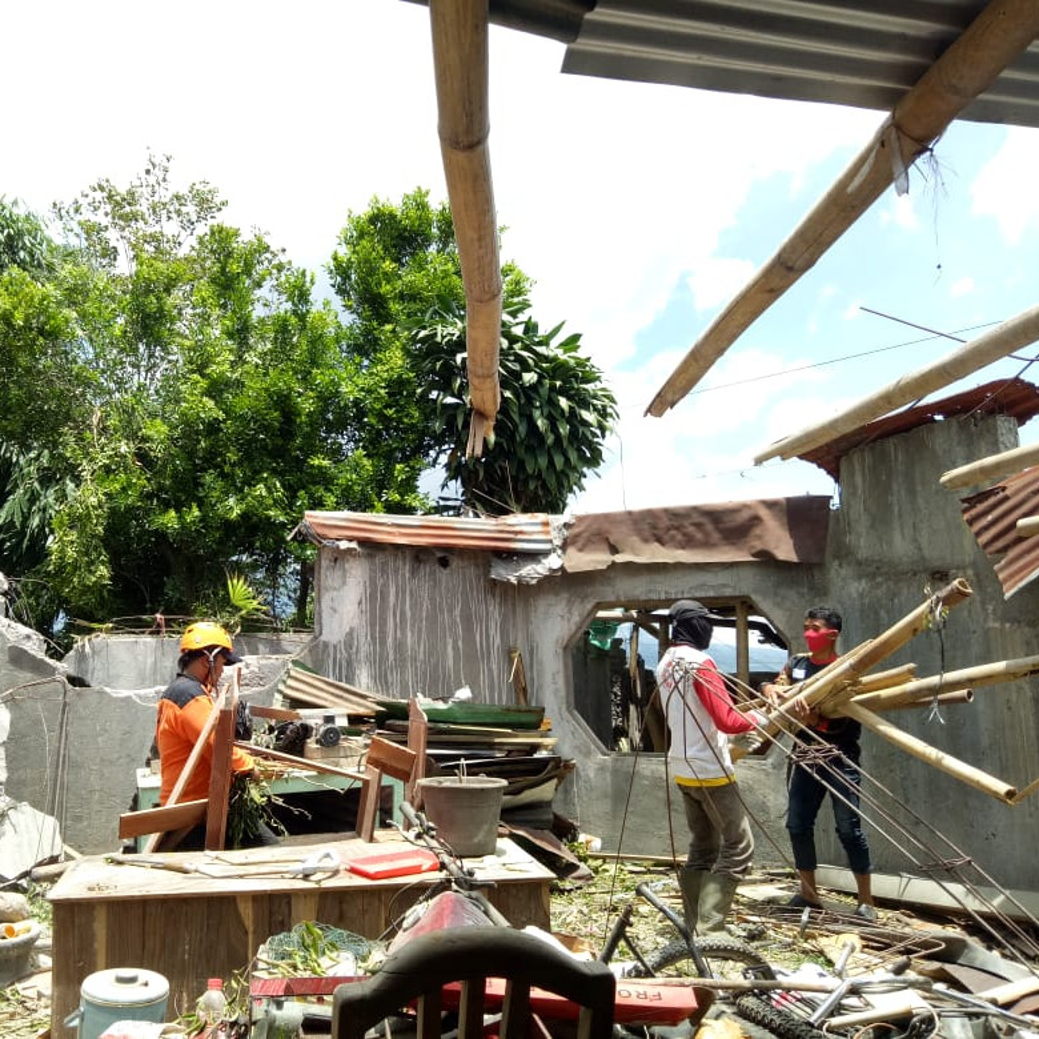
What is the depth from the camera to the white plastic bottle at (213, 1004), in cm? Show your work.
Edge pixels: (217, 977), (207, 1031)
True size parallel to the image plane ≈ 20.0 cm
Size in the image = √((217 − 207)² + (1031 − 977)²) = 55 px
Focal length ≈ 920 px
Distance from the camera = focal length × true size / size in the image = 920 × 20.0 / 55 = 334.5 cm
